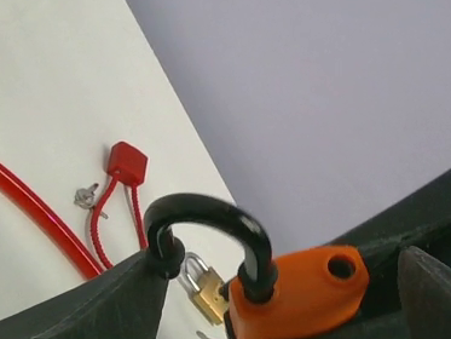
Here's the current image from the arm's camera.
Relative to the gripper, the brass padlock near x=200, y=280 is on the left.
The forward offset of the brass padlock near x=200, y=280 from the gripper's fingertips along the gripper's pointing direction is 0.15 m.
